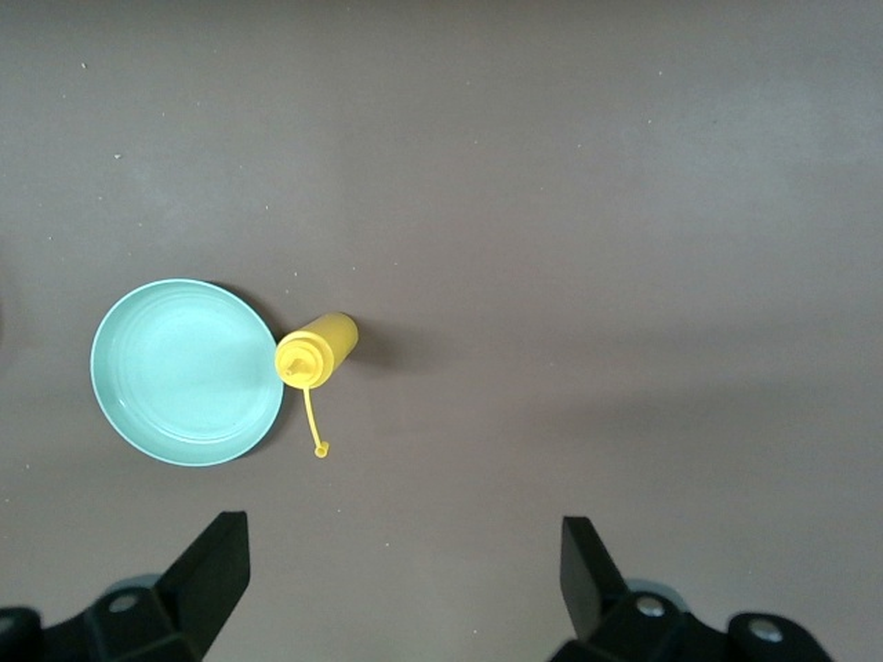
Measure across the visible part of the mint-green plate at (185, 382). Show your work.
Real size ≈ 19.6 cm
Opposite edges: (187, 280), (187, 465)
Apparent size = 465 - 280 = 185 px
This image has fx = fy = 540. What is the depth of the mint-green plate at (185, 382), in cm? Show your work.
Depth = focal length · real size / apparent size = 540 · 19.6 / 185 = 57.2 cm
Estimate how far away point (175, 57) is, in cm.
51.4
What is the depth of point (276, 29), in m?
0.510
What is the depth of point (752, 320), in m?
0.558
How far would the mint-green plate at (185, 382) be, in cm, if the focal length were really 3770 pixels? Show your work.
Depth = focal length · real size / apparent size = 3770 · 19.6 / 185 = 399.4 cm
